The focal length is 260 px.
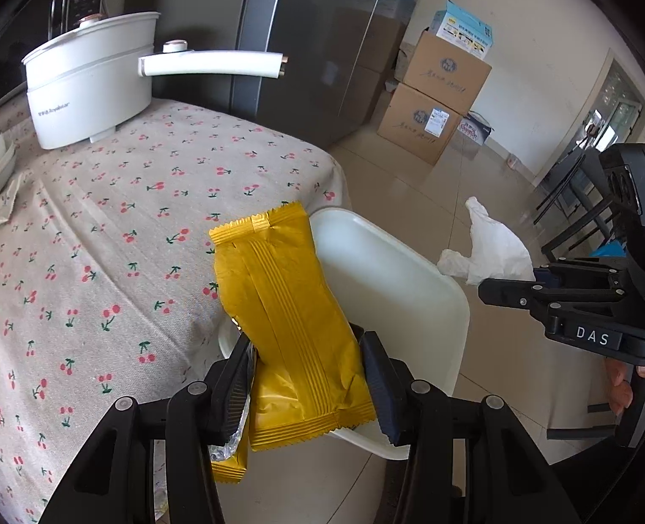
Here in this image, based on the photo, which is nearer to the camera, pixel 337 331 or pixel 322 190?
pixel 337 331

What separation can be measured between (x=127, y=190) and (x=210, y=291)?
0.145m

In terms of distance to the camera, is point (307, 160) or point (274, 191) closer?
point (274, 191)

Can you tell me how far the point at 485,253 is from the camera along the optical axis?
159 millimetres

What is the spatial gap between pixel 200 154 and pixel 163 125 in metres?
0.112

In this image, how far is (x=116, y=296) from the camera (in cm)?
12.6

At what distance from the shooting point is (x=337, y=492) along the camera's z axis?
30.3 centimetres

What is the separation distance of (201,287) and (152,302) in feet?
0.110

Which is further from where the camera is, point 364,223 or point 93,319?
point 364,223

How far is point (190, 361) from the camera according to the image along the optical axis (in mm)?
137

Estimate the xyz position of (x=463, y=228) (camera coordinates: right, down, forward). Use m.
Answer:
(0.510, -0.125, 0.839)

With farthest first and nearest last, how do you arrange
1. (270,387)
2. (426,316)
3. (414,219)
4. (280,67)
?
1. (414,219)
2. (426,316)
3. (280,67)
4. (270,387)

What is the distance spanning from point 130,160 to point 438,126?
1.189 metres

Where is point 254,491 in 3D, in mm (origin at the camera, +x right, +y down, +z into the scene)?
(-101, 355, 275)

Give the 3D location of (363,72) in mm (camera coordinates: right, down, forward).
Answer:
(149, -662, 720)

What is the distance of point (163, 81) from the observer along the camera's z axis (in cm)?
40.6

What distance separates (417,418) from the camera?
0.060 meters

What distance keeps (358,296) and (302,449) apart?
0.270 meters

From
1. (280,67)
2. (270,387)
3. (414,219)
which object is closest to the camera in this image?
(270,387)

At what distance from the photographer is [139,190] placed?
0.187 metres

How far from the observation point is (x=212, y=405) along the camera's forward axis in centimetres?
6.2

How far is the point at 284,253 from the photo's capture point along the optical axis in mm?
114

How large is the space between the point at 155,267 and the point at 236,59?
0.936ft
